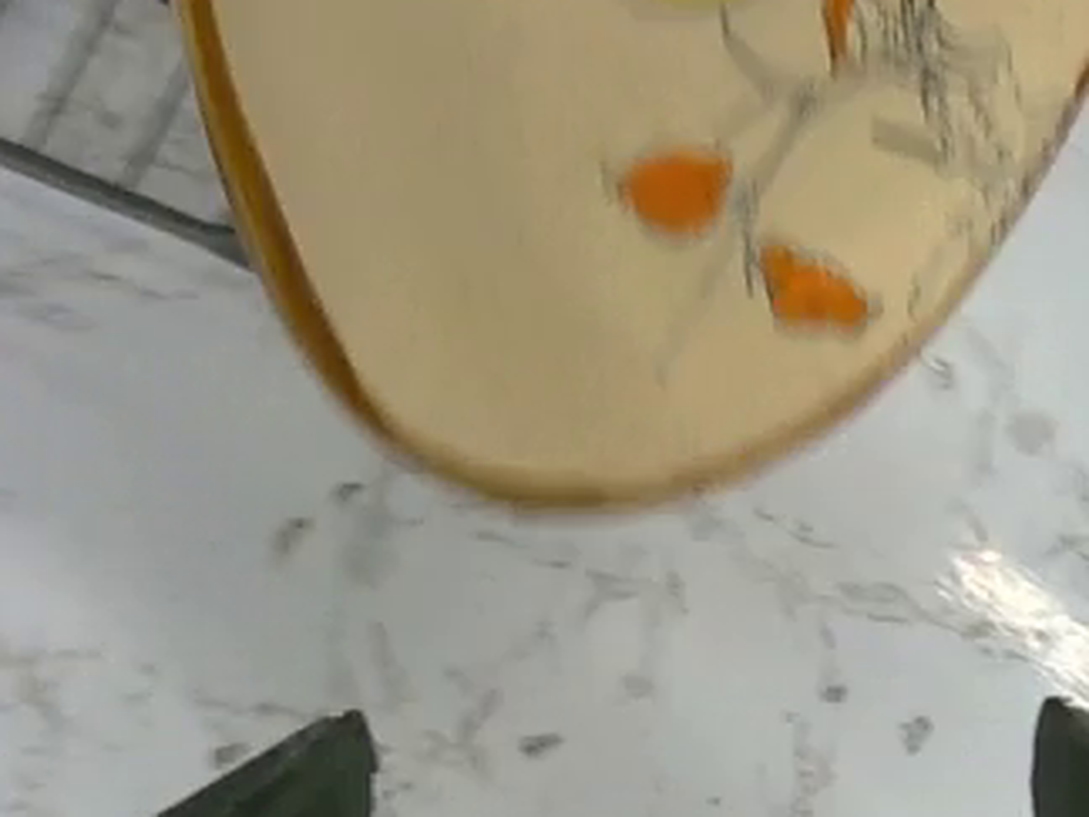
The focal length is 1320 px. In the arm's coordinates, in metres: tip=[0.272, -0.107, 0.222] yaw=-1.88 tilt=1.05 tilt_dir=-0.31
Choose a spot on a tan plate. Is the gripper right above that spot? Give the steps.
Tan plate: pixel (636, 89)
Spot straight below the gripper: (704, 774)
Offset right in the image ≈ -0.009 m
Offset up in the image ≈ 0.093 m
Image right, in the arm's axes = (cos(yaw), sin(yaw)) = (cos(-1.88), sin(-1.88)) = (-0.304, -0.953)
Image up, in the arm's axes = (-sin(yaw), cos(yaw)) = (0.953, -0.304)
Move = offset right × image right + offset up × image up = -0.009 × (-0.304, -0.953) + 0.093 × (0.953, -0.304) = (0.091, -0.020) m
Target = tip + move = (0.272, -0.107) + (0.091, -0.020) = (0.363, -0.127) m
Length of the move = √(0.091² + (-0.020)²) = 0.093 m
Lined up (within 0.02 m)? 0.093 ≥ 0.02, so no
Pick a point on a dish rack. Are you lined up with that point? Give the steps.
Dish rack: pixel (31, 55)
Spot straight below the gripper: (704, 774)
Offset right in the image ≈ -0.201 m
Offset up in the image ≈ 0.212 m
Image right, in the arm's axes = (cos(yaw), sin(yaw)) = (cos(-1.88), sin(-1.88)) = (-0.304, -0.953)
Image up, in the arm's axes = (-sin(yaw), cos(yaw)) = (0.953, -0.304)
Move = offset right × image right + offset up × image up = -0.201 × (-0.304, -0.953) + 0.212 × (0.953, -0.304) = (0.263, 0.127) m
Target = tip + move = (0.272, -0.107) + (0.263, 0.127) = (0.535, 0.020) m
Length of the move = √(0.263² + 0.127²) = 0.292 m
Lined up (within 0.02 m)? 0.292 ≥ 0.02, so no
